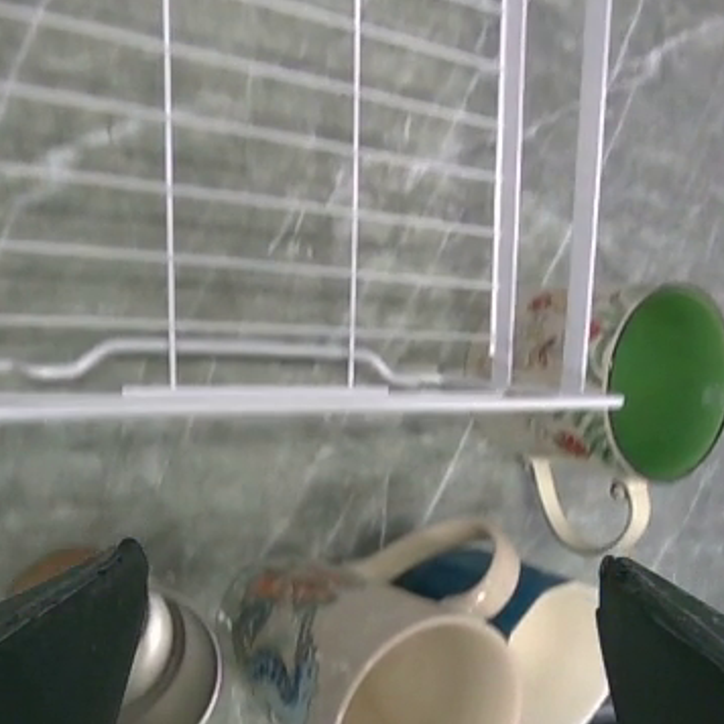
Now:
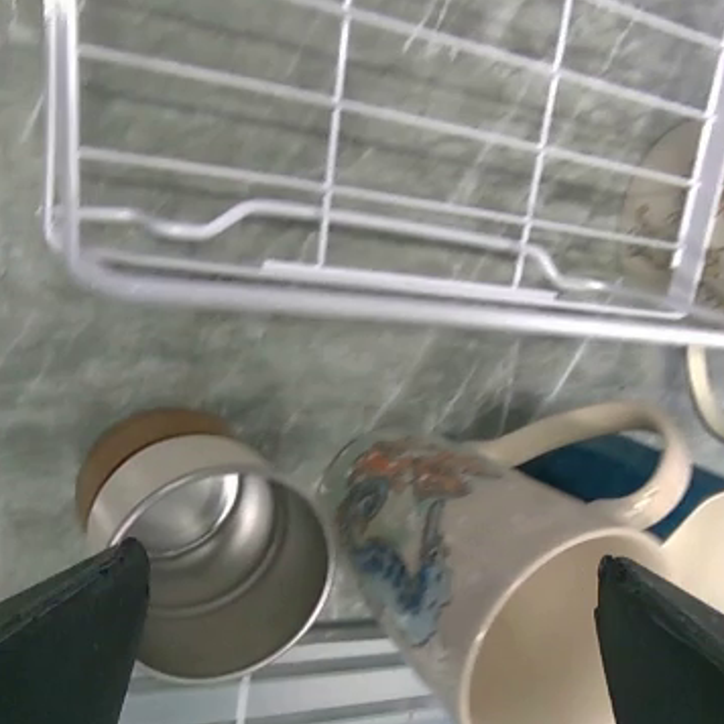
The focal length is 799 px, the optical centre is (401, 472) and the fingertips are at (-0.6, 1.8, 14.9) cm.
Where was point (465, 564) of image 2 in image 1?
[328, 657]
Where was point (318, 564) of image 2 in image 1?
[209, 671]
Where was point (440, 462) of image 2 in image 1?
[316, 579]
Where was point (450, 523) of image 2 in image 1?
[319, 625]
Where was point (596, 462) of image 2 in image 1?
[456, 575]
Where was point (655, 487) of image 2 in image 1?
[489, 582]
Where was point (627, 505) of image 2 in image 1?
[466, 598]
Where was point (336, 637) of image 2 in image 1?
out of view
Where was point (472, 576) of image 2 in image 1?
[334, 666]
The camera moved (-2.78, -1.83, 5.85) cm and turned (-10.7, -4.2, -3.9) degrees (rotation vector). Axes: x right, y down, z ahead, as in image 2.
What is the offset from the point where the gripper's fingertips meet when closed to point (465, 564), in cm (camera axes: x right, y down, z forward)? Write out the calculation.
Match in image 1: (328, 657)
Lens distortion: small
With the camera's turn undone = (328, 657) rotated by (10.7, 4.2, 3.9) degrees = (381, 501)
Shift in x = 381 - 465 = -84 px
Pixels from centre = 381 - 401 = -20 px
Depth = (focal length × move right - pixels from centre × move ahead) / shift = (799 × (-2.78) - (-20) × 5.85) / (-84) = (-2221.22 - (-117)) / (-84) = -2104.22 / (-84) = 25.1 cm
Right of the camera = (x - centre x) × depth / focal length = (465 - 401) × 25.1 / 799 = 2.0 cm
Down from the camera = (y - centre y) × depth / focal length = (564 - 472) × 25.1 / 799 = 2.9 cm
From the fingertips = (right, down, depth) - fingertips = (2.0, 2.9, 25.1) - (-0.6, 1.8, 14.9) = (2.6, 1.1, 10.2) cm
Would closing now pinch that exact spot? no
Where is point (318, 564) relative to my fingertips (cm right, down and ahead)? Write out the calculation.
Match in image 1: (209, 671)
Lens distortion: small
With the camera's turn undone = (209, 671) rotated by (10.7, 4.2, 3.9) degrees = (267, 505)
Shift in y = 505 - 564 = -59 px
Pixels from centre = 505 - 472 = 33 px
Depth = (focal length × move down - pixels from centre × move ahead) / shift = (799 × (-1.83) - 33 × 5.85) / (-59) = (-1462.17 - 193.05) / (-59) = -1655.22 / (-59) = 28.1 cm
Right of the camera = (x - centre x) × depth / focal length = (318 - 401) × 28.1 / 799 = -2.9 cm
Down from the camera = (y - centre y) × depth / focal length = (564 - 472) × 28.1 / 799 = 3.2 cm
From the fingertips = (right, down, depth) - fingertips = (-2.9, 3.2, 28.1) - (-0.6, 1.8, 14.9) = (-2.3, 1.4, 13.2) cm
Would closing now pinch that exact spot? no
